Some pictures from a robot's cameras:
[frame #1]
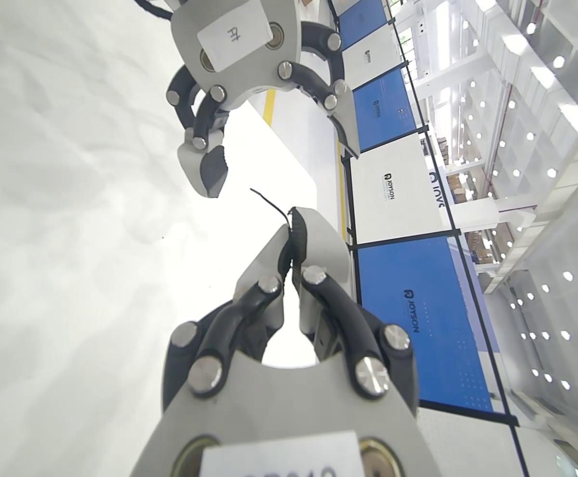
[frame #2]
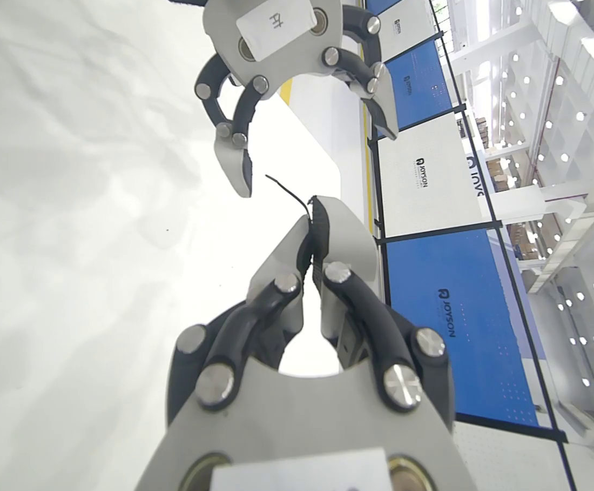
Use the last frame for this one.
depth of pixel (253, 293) Approx. 0.09 meters.
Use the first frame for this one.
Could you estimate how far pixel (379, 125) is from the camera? Approx. 2.35 meters.
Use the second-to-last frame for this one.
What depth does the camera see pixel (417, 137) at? Approx. 2.04 meters.
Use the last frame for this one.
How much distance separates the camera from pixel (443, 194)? Approx. 1.82 meters.
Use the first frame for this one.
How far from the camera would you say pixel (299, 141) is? Approx. 1.94 meters.
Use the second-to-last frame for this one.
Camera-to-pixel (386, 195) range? Approx. 2.05 meters.
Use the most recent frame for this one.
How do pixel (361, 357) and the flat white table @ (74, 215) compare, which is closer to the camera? Pixel (361, 357).
